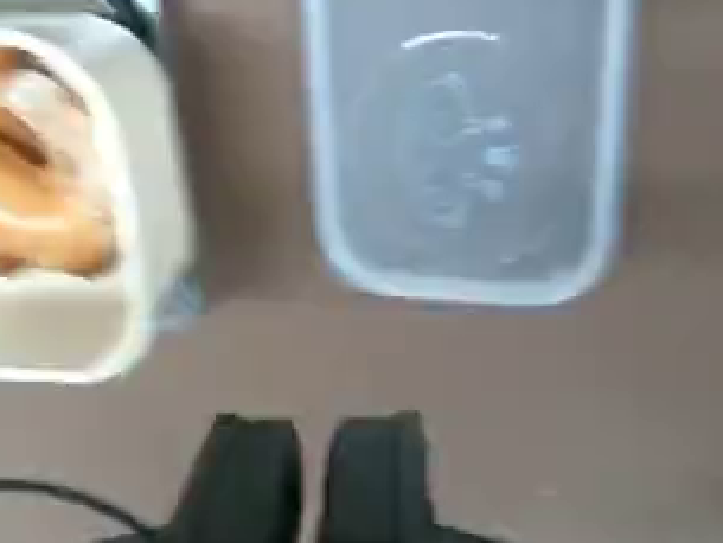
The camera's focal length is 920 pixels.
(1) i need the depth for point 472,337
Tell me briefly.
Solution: Close to 38 centimetres.
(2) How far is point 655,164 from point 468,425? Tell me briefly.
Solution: Close to 14 centimetres.
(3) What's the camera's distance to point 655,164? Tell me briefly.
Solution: 33 centimetres or so.
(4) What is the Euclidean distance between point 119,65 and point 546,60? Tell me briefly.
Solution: About 15 centimetres apart.
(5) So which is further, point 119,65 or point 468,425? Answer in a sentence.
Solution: I think point 468,425.
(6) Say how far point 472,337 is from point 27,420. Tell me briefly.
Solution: 23 centimetres
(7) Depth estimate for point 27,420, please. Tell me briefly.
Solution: Roughly 46 centimetres from the viewpoint.
